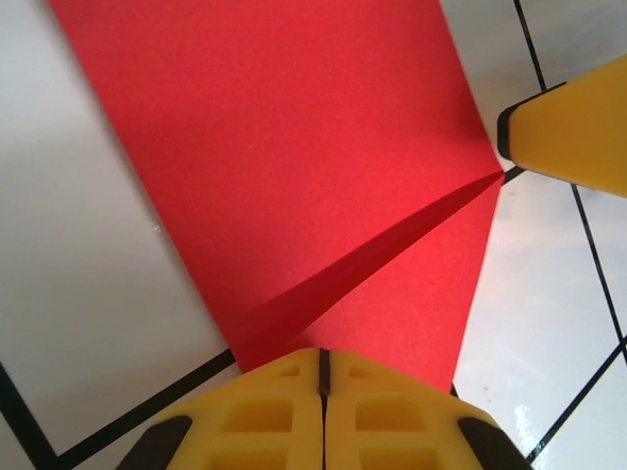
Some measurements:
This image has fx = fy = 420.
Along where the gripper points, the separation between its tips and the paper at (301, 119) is 46 mm.
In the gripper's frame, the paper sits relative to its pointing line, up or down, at 45 mm up.
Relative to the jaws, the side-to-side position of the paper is 7 mm to the left.
